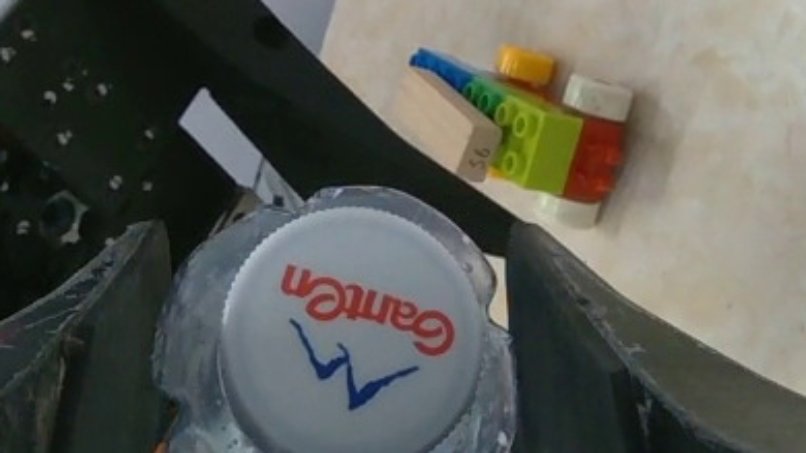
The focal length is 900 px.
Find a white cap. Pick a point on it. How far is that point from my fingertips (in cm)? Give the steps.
Where the fingertips would meet: at (346, 239), depth ≈ 14.9 cm
White cap: at (354, 315), depth ≈ 11.0 cm
Ahead = object depth − fingertip depth = 11.0 − 14.9 = -3.9 cm
Right of the fingertips ≈ 0.2 cm
Down from the fingertips ≈ 0.4 cm
Straight-line distance = √(ahead² + right² + down²) = √((-3.9)² + 0.2² + 0.4²) = 3.9 cm
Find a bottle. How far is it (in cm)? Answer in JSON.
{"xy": [335, 373], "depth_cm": 10.8}
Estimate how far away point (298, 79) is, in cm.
19.9
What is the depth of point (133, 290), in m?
0.113
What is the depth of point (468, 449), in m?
0.114
